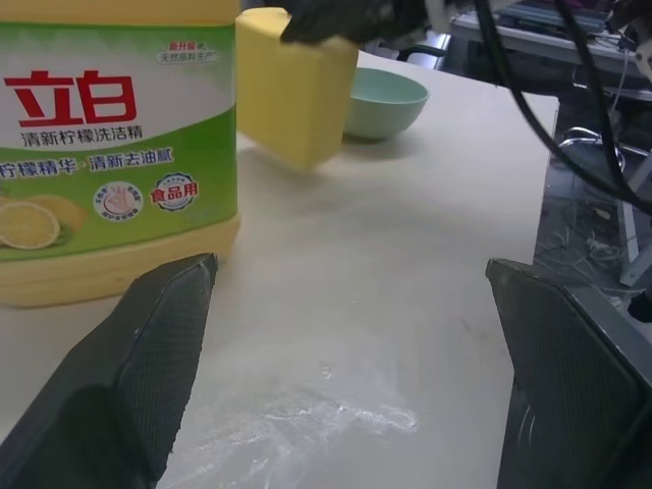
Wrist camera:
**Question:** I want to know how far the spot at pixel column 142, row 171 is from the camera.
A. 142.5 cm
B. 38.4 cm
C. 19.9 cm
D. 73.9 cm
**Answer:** C

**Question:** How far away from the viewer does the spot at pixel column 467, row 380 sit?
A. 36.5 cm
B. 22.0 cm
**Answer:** B

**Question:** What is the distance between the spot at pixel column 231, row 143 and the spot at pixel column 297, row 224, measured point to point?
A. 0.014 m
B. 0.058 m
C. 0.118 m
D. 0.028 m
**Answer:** C

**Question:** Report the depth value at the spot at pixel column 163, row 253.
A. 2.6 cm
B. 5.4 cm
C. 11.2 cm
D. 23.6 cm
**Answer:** D

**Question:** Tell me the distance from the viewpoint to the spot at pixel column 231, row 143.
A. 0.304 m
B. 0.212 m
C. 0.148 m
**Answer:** B

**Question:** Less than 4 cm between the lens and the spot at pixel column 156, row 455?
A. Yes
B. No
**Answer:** B

